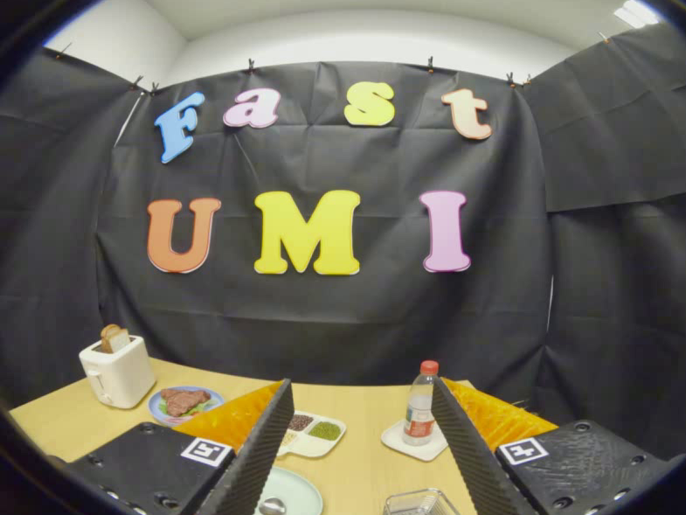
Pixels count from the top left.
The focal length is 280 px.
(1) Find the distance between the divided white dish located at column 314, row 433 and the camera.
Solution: 48.1 centimeters
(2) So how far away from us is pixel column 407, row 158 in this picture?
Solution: 89.4 centimeters
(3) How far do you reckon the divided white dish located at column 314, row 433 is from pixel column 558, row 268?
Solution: 93.8 centimeters
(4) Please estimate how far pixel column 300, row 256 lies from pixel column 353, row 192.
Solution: 29.3 centimeters
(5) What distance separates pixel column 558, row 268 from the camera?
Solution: 76.1 centimeters
